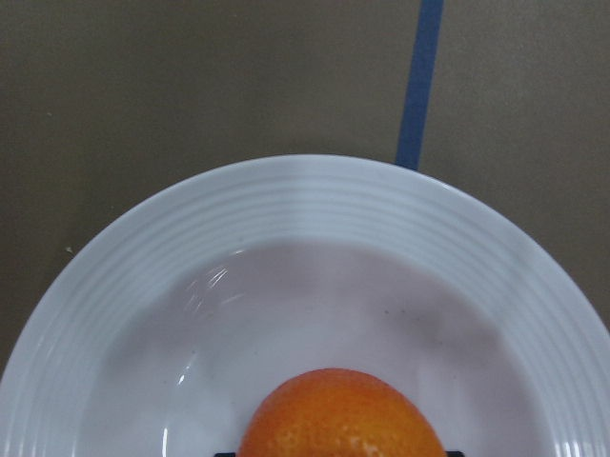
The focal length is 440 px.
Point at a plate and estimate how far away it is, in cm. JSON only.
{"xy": [268, 270], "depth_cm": 16.7}
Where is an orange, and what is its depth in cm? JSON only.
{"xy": [329, 411], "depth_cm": 13.1}
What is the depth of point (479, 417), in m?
0.159
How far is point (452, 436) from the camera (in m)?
0.163
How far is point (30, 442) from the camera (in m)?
0.148
